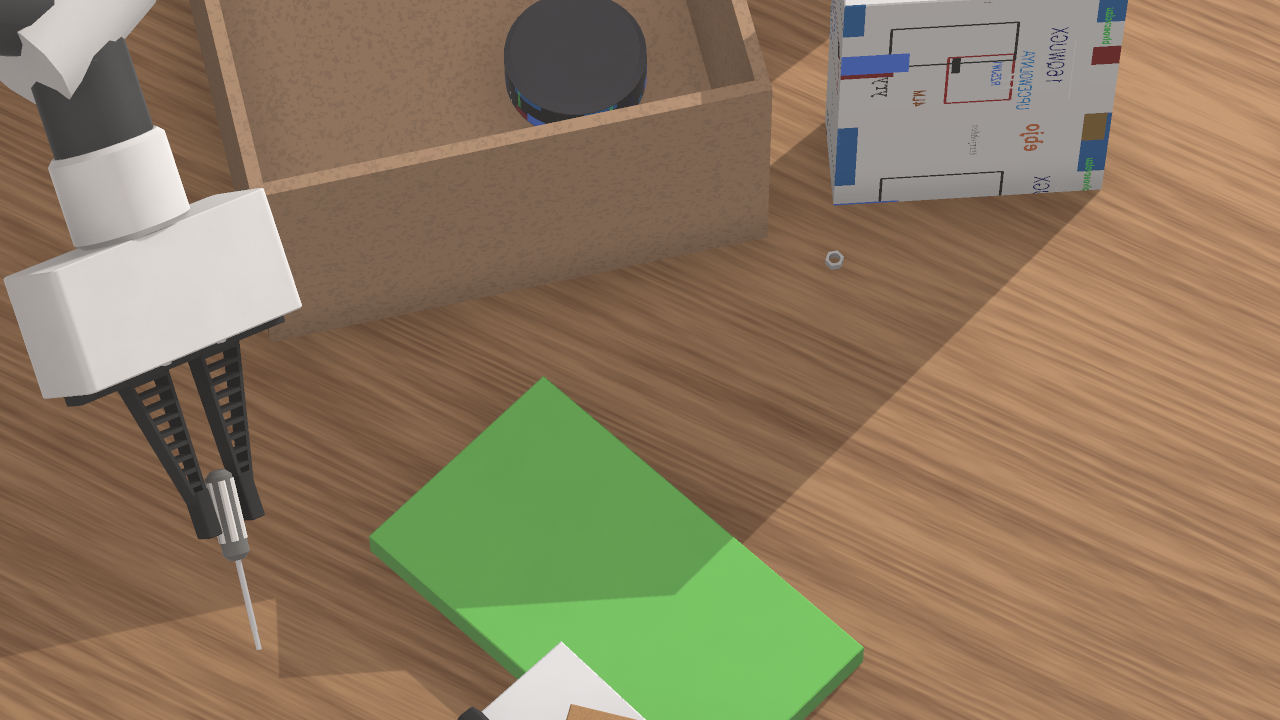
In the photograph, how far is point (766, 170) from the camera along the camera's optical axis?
3235 mm

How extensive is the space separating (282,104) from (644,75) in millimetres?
218

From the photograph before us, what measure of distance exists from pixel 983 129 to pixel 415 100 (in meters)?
0.349

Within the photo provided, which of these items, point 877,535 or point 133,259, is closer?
point 133,259

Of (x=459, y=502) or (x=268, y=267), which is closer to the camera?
(x=268, y=267)

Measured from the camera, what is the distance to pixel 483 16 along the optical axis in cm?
337.5

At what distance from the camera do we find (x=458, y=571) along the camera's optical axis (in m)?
3.180

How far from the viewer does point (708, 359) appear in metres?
3.267

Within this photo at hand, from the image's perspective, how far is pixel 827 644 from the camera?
315.7 centimetres

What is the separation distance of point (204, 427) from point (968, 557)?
449 mm

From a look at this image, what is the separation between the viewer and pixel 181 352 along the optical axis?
9.107 ft

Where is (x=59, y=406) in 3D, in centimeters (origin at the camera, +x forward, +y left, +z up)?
(325.4, 33.8, -2.7)

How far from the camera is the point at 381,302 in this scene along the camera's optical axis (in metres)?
3.263

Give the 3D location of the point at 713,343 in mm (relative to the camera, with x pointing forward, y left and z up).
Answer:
(3272, -43, 10)

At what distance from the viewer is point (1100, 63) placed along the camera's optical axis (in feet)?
10.469

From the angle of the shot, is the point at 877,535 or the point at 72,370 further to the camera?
the point at 877,535

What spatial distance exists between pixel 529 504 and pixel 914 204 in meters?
0.309

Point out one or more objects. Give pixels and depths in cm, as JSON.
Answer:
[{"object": "box", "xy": [609, 573], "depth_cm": 317.9}]
